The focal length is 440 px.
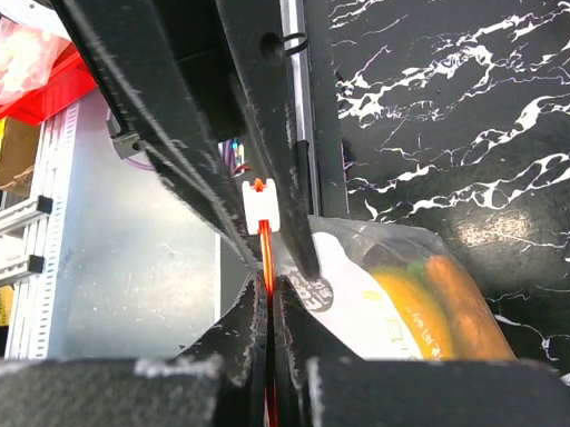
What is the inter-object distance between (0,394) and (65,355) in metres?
0.690

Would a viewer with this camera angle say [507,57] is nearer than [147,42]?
No

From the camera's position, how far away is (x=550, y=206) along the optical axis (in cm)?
35.2

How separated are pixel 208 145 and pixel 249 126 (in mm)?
15

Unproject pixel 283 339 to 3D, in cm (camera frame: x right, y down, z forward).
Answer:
(0.0, 2.6, 8.7)

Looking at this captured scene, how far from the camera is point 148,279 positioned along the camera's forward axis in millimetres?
572

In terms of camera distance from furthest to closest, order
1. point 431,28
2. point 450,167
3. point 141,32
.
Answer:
point 431,28
point 450,167
point 141,32

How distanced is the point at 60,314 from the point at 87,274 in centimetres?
7.9

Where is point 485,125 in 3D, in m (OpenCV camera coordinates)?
(0.182, -0.080, 0.398)

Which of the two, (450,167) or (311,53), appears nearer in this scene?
(450,167)

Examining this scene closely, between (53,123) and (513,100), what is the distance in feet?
2.590

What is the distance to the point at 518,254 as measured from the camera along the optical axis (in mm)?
355

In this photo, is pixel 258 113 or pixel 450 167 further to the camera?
pixel 450 167

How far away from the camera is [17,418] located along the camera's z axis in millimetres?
31

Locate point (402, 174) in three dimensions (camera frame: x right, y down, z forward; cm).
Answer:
(11.4, -3.8, 42.8)

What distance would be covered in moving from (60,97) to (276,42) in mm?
780

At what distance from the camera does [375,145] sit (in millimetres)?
452

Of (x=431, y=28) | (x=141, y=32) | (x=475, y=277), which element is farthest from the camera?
(x=431, y=28)

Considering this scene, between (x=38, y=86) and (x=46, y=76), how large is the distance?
2.2cm

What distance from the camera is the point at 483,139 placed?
1.298ft

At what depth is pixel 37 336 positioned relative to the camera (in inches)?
26.30

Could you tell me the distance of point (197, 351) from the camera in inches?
3.18

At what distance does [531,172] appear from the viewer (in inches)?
14.45
